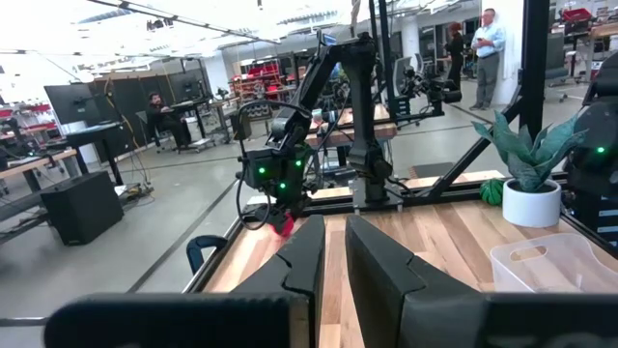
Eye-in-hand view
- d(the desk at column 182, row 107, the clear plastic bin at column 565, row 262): 530.8 centimetres
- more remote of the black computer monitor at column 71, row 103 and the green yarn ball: the black computer monitor
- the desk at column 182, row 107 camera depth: 502.0 centimetres
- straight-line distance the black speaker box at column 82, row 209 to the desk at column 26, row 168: 53.5 centimetres
